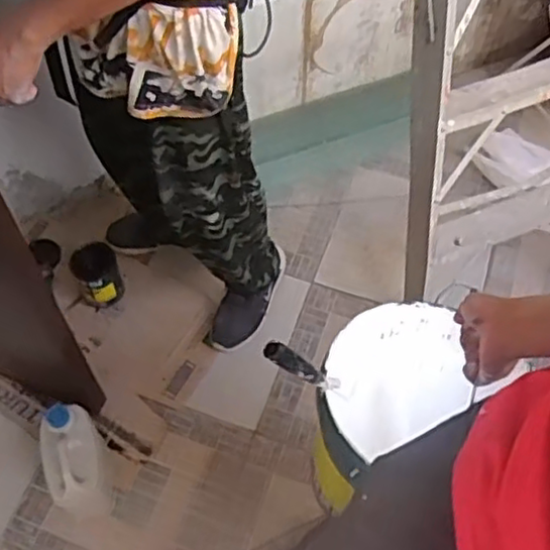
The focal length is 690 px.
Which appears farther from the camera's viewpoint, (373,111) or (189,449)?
(373,111)

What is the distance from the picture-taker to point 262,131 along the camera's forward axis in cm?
195.0

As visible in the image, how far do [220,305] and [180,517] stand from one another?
0.508m

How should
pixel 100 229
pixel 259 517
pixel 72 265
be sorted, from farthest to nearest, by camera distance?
pixel 100 229 > pixel 72 265 > pixel 259 517

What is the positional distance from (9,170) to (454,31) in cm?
116.9

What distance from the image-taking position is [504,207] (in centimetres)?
153.9

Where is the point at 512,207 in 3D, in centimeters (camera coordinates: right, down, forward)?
(53.0, -15.2, 154.0)

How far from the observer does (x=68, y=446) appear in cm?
131.2

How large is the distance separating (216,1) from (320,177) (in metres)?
1.091

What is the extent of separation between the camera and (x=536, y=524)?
0.533 meters

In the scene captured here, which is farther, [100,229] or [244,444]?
[100,229]

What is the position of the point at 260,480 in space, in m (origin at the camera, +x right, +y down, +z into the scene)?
(-0.031, 0.446, 1.519)

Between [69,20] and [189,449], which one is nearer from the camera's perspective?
[69,20]

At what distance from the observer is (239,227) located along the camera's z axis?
1.387 m

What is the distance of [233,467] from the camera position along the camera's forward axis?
1525 millimetres

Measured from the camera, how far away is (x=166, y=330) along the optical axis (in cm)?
170.9

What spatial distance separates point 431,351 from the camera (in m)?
1.136

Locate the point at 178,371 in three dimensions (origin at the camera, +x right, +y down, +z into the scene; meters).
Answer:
(-0.234, 0.233, 1.665)

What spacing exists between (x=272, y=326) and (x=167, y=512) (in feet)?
1.621

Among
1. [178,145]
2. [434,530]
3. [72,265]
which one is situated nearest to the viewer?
[434,530]

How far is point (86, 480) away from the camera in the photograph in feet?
4.221

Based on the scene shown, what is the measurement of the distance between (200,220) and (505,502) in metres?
0.839

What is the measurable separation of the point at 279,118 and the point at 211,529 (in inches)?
43.96
